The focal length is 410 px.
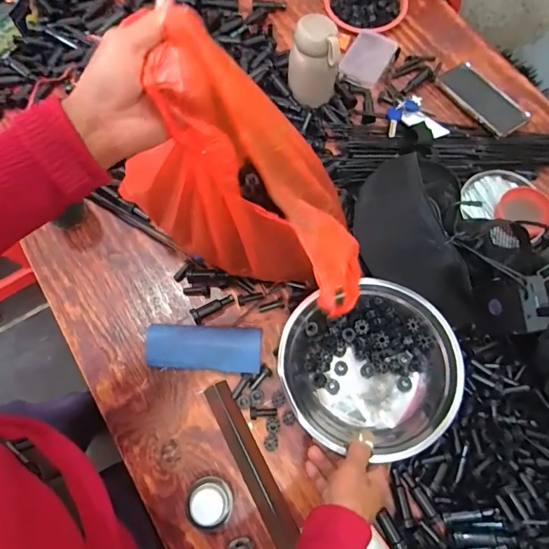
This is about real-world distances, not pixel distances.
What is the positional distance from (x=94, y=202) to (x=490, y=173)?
65.4cm

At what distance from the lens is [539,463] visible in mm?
522

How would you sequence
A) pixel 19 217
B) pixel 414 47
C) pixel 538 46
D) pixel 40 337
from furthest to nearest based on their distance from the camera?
pixel 538 46
pixel 40 337
pixel 414 47
pixel 19 217

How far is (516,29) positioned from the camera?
5.067 feet

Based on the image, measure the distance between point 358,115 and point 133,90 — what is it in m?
0.50

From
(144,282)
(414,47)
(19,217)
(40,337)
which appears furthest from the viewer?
(40,337)

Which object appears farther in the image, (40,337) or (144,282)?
(40,337)

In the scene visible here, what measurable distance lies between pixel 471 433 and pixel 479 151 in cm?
44.8

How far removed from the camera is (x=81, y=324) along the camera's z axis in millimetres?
620

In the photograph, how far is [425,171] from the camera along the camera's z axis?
1.912 ft

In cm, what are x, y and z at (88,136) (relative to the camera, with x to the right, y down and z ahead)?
(-14.0, -10.3, 30.9)

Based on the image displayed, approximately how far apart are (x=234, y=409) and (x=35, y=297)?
1159mm

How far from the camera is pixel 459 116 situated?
74.1 cm

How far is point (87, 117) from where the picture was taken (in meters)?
0.30

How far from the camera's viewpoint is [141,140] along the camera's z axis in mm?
329

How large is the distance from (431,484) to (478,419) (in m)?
0.10

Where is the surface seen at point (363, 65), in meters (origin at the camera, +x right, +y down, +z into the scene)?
(0.166, -0.392, 0.771)

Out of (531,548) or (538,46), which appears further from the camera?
(538,46)

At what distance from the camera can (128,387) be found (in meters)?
0.59

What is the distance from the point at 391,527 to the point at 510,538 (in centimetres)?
13.7

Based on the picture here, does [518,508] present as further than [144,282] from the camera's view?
No

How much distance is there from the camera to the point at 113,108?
0.31 m

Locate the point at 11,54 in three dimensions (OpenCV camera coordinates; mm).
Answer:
(-485, -407, 760)
